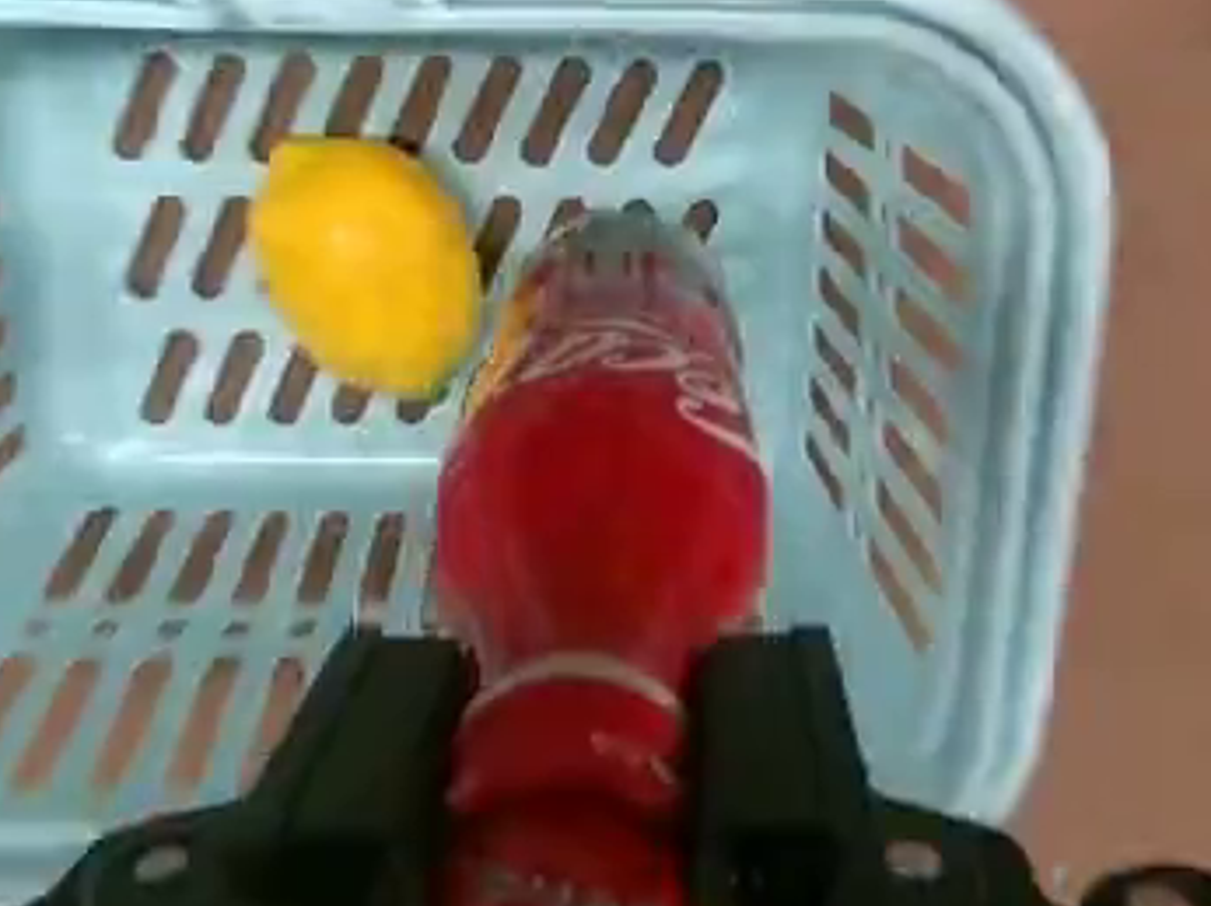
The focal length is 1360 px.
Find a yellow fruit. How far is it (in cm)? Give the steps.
Position in the image: (365, 264)
Endpoints: (357, 386), (373, 142)
Span in the image = sqrt((373 - 357)^2 + (386 - 142)^2) = 245 px
True span ≈ 7.5 cm
Distance = focal length * true span / span in the image = 1360 * 7.5 / 245 = 41.6 cm
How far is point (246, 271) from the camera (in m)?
0.453
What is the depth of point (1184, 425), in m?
0.493
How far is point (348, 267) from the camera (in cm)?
39.6
